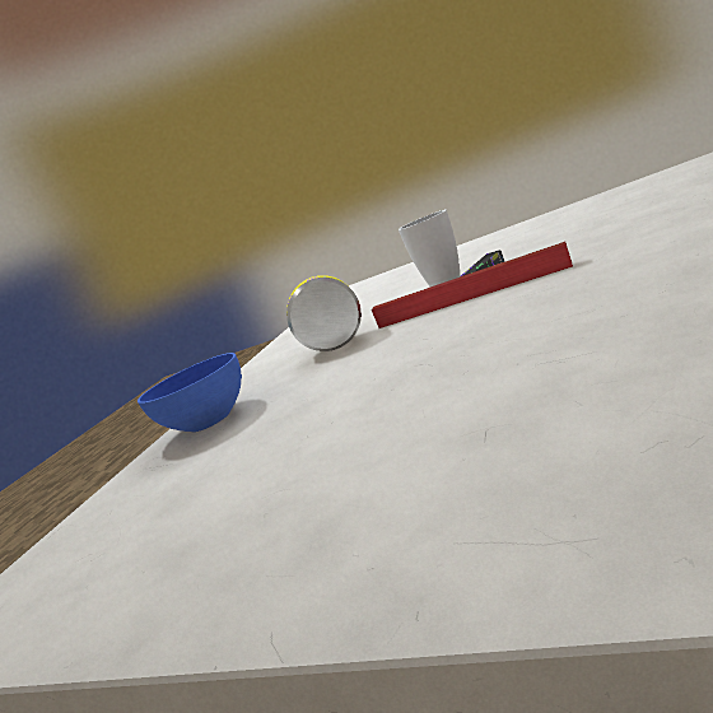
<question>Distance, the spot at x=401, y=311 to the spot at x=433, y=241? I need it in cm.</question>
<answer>11.3</answer>
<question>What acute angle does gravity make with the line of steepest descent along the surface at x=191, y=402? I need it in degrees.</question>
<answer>15</answer>
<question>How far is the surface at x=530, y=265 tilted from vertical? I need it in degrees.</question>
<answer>1</answer>
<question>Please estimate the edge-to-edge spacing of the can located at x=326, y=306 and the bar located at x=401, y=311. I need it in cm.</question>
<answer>1.2</answer>
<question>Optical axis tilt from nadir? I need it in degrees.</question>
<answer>75</answer>
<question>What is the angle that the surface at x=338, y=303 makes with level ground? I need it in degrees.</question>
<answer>90</answer>
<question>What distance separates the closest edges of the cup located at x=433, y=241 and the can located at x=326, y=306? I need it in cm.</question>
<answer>10.6</answer>
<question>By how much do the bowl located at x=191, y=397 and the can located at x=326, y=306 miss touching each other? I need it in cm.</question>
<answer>7.6</answer>
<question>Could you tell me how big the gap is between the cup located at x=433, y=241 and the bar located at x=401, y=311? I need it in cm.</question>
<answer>8.0</answer>
